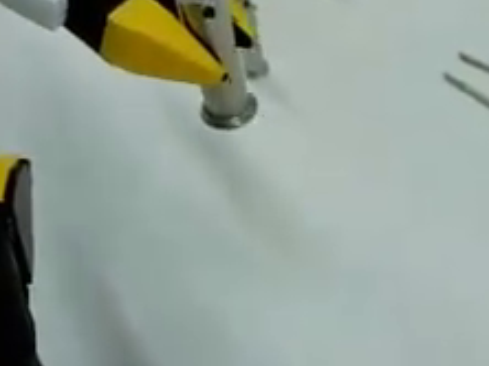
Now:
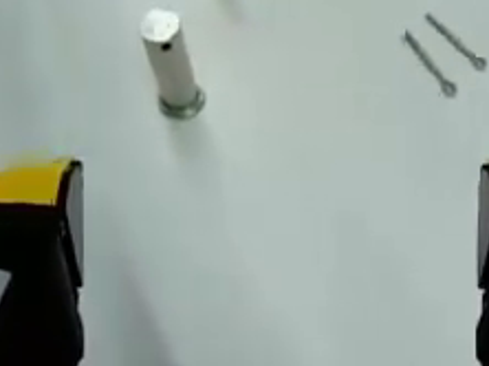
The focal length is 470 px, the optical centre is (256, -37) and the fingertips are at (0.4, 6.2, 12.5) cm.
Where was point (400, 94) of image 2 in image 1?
[454, 128]
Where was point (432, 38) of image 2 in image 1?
[471, 73]
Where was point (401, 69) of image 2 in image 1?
[450, 105]
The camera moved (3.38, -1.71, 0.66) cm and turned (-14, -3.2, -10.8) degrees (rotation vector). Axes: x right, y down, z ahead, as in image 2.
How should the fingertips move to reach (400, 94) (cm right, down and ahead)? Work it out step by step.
In image 1: (454, 128)
Lens distortion: too large to triangulate
Estimated depth: about 24.3 cm
Right of the camera: about 7.9 cm
Down from the camera: about 7.2 cm
From the fingertips = (right, down, depth) - fingertips = (7.9, 7.2, 24.3) - (0.4, 6.2, 12.5) = (7.5, 1.0, 11.8) cm
Between the fingers? no
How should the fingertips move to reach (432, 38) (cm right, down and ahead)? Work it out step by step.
In image 1: (471, 73)
Lens distortion: too large to triangulate
Estimated depth: about 27.1 cm
Right of the camera: about 10.8 cm
Down from the camera: about 4.6 cm
From the fingertips = (right, down, depth) - fingertips = (10.8, 4.6, 27.1) - (0.4, 6.2, 12.5) = (10.4, -1.6, 14.6) cm
Between the fingers? no
